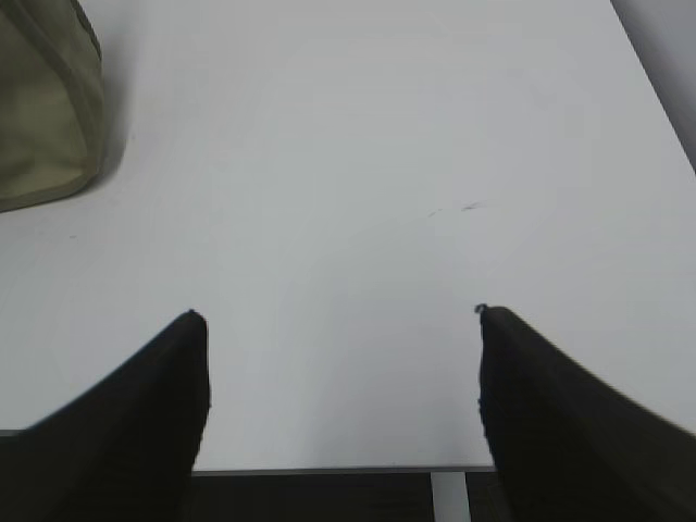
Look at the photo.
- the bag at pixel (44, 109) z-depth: 38 cm
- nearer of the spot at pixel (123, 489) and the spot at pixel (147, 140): The spot at pixel (123, 489)
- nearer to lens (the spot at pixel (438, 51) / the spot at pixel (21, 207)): The spot at pixel (21, 207)
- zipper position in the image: No zipper visible
